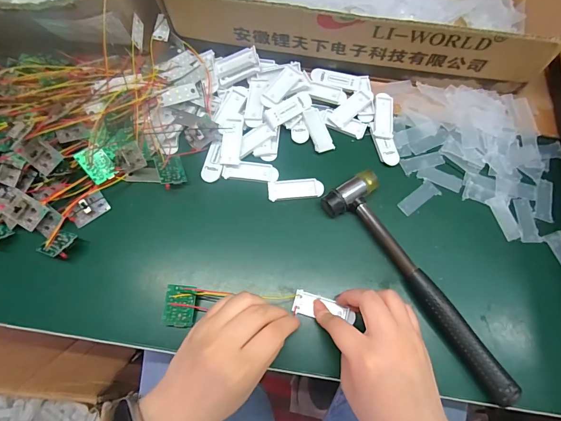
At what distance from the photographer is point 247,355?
0.787 feet

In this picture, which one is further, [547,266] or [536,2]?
[536,2]

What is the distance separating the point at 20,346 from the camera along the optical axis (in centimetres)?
59.4

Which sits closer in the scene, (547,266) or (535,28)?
(547,266)

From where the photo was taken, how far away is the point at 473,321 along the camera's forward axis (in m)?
0.30

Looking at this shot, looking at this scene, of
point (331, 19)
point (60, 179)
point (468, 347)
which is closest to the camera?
point (468, 347)

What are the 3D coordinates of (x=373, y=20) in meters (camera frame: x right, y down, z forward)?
(0.089, -0.180, 0.310)

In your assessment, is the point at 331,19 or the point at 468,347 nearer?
the point at 468,347

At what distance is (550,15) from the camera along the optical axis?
344 mm

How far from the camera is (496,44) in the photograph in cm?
31.2

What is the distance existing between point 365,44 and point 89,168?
305mm

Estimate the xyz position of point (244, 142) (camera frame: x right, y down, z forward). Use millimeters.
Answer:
(-38, -73, 358)

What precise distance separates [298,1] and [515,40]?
0.23m

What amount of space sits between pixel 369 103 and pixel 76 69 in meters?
0.32

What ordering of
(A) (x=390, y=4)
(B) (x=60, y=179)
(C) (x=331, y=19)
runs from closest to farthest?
(C) (x=331, y=19) → (B) (x=60, y=179) → (A) (x=390, y=4)

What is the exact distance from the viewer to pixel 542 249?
0.33m

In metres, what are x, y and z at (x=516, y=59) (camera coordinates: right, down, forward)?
(0.241, -0.154, 0.327)

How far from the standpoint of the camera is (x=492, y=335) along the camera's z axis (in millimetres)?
301

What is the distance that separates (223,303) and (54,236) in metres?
0.19

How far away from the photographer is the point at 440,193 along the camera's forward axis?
347 millimetres

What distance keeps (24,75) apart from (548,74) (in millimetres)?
594

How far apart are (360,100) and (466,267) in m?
0.21

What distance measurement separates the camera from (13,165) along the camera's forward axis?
12.55 inches
